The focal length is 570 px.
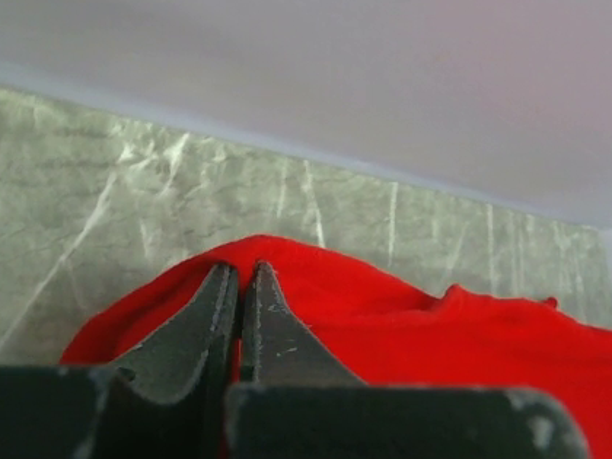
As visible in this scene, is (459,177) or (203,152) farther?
(459,177)

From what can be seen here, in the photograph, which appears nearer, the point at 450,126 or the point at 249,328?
the point at 249,328

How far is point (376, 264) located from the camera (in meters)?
0.363

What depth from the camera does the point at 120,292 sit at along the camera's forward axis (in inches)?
8.90

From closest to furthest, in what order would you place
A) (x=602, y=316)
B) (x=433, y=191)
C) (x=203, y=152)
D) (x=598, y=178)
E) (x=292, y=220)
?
(x=203, y=152) < (x=292, y=220) < (x=433, y=191) < (x=598, y=178) < (x=602, y=316)

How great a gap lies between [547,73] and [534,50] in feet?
0.099

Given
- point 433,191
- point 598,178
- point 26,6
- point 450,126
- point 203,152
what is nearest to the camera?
point 26,6

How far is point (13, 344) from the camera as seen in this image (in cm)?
19.2

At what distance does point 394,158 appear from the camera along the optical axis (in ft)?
1.236

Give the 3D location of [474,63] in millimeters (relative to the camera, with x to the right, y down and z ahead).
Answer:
(75, -75, 258)

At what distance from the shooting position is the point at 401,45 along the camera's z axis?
23.3cm

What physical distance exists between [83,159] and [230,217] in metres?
0.079

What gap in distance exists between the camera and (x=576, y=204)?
0.588 m

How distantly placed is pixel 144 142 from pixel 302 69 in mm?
76

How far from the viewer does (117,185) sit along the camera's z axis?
23.4cm

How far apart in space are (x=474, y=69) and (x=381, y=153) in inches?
4.25

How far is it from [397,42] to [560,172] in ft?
0.930

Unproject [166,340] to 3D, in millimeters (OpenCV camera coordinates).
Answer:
(-22, 18, 90)

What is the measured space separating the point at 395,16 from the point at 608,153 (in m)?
0.284

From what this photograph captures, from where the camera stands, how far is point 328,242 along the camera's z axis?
332 millimetres

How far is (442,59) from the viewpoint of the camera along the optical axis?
24.9 centimetres

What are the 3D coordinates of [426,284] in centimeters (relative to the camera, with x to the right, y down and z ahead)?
(8.3, 3.8, 40.4)

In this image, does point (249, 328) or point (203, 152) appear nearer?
point (249, 328)
